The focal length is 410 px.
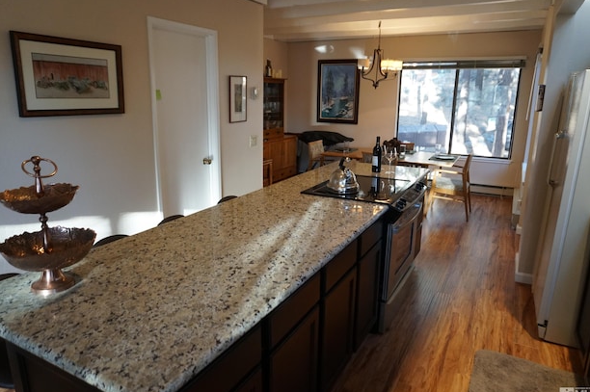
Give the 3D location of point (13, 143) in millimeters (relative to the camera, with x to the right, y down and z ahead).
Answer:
(-1729, -321, 2480)

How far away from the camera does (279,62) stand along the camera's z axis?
7.81 metres

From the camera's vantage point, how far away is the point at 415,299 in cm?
334

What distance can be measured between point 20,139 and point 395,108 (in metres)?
6.08

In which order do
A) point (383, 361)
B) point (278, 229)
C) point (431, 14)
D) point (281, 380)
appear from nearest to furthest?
point (281, 380), point (278, 229), point (383, 361), point (431, 14)

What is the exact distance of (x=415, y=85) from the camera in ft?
23.4

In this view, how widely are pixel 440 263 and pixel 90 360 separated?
3616 mm

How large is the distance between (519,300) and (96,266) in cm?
318

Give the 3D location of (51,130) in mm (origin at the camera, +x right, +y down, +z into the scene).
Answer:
(-1612, -434, 2670)

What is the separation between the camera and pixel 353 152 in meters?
6.76

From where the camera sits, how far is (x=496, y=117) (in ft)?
21.9

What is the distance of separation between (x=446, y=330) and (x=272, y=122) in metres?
5.21

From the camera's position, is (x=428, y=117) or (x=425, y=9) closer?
(x=425, y=9)

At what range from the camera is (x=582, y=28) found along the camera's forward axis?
9.63 feet

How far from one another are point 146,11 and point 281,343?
9.39 feet

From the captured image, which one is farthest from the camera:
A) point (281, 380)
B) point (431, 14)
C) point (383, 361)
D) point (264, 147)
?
point (264, 147)

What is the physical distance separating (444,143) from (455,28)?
6.40 feet

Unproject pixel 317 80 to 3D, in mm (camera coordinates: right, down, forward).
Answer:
(439, -2246, 7870)

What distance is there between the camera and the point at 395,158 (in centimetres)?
423

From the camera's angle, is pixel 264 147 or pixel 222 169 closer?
pixel 222 169

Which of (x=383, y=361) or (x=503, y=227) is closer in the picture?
(x=383, y=361)

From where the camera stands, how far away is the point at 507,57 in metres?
6.27

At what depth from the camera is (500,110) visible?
6.61 m
